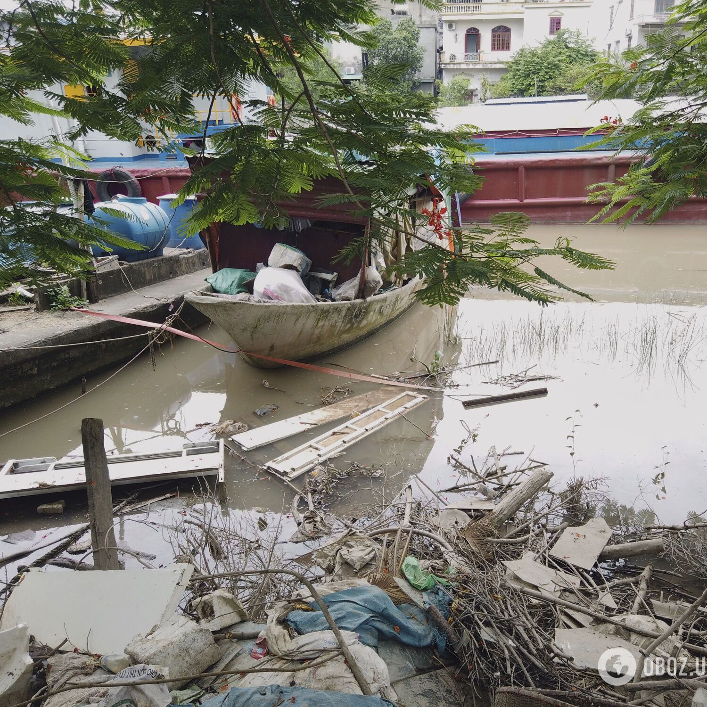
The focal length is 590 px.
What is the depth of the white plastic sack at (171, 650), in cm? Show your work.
Opposite edges: (134, 662), (198, 624)
True size ≈ 27.0 cm
Apparent size = √((198 - 134)² + (662 - 624)²) = 74 px
Distance from the camera = focal length × true size / apparent size = 590 × 27.0 / 74 = 215.3 cm
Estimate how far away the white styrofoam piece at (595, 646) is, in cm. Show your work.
Opposite edges: (554, 644), (638, 653)
True size ≈ 35.9 cm
Apparent size = √((638 - 554)² + (653 - 644)²) = 84 px
Distance from the camera = focal length × true size / apparent size = 590 × 35.9 / 84 = 252.2 cm
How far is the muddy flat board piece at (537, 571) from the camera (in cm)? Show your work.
Opposite edges: (504, 561), (578, 587)
True size ≈ 40.1 cm
Apparent size = √((578 - 504)² + (587 - 561)²) = 78 px
Distance from the camera = focal length × true size / apparent size = 590 × 40.1 / 78 = 303.3 cm
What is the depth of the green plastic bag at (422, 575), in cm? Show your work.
Opposite edges: (406, 556), (447, 586)
True size ≈ 23.4 cm
Apparent size = √((447 - 406)² + (586 - 556)²) = 51 px
Distance from the camera = focal length × true size / apparent size = 590 × 23.4 / 51 = 270.7 cm
